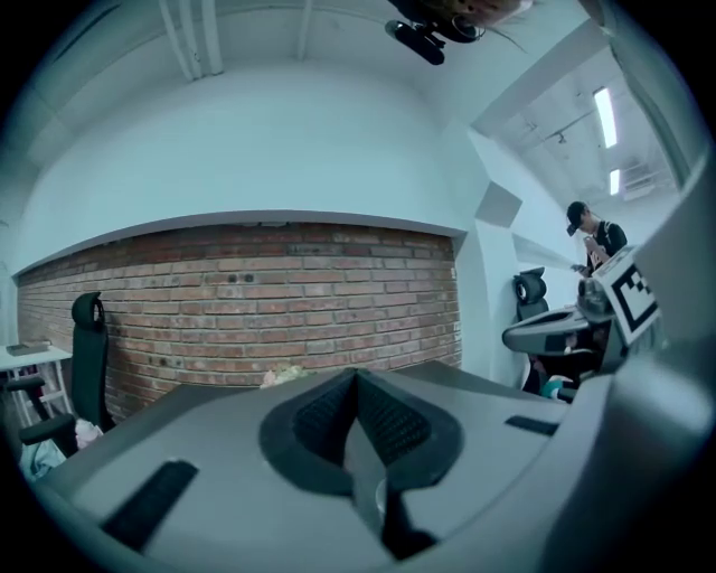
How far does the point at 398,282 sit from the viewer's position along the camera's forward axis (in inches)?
30.83

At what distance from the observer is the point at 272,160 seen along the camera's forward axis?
1.753ft

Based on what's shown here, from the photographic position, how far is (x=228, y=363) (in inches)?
21.11

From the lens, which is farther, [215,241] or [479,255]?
[479,255]

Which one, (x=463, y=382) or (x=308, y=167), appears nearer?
(x=463, y=382)

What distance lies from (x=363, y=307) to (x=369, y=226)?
0.38 metres

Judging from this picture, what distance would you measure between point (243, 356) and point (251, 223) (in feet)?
1.79

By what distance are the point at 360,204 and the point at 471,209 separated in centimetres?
60.8

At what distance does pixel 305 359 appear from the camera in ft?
2.05

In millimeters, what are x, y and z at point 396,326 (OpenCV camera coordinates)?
(182, 184, 753)

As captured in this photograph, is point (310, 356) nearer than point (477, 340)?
Yes

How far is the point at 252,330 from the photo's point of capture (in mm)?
582

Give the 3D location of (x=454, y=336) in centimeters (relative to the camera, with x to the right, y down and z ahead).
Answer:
(54.7, 28.0, 84.6)

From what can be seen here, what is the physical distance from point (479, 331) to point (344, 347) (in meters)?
0.70

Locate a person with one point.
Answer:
[593,235]

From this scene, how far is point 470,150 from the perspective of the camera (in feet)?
2.16

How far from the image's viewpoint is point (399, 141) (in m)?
0.74

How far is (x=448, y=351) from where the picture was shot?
822 millimetres
